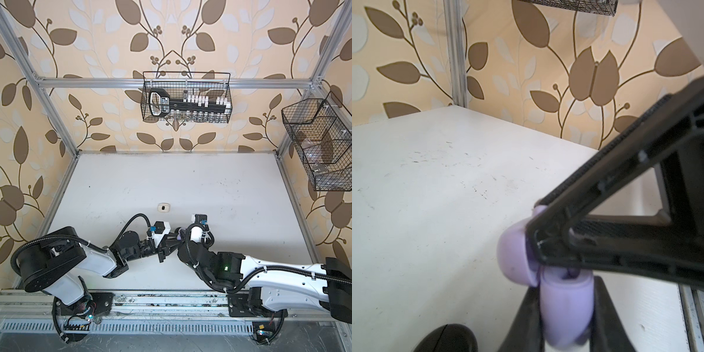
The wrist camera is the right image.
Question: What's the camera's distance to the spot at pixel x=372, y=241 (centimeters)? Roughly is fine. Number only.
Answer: 28

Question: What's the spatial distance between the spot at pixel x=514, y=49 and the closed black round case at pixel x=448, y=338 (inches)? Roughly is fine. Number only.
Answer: 27

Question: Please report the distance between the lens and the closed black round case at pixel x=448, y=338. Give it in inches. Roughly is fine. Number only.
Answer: 7

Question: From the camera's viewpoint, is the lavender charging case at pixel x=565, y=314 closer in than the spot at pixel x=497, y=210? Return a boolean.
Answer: true

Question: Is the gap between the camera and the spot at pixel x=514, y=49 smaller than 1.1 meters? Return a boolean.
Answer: true

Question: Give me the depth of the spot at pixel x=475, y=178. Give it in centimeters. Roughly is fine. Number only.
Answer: 40

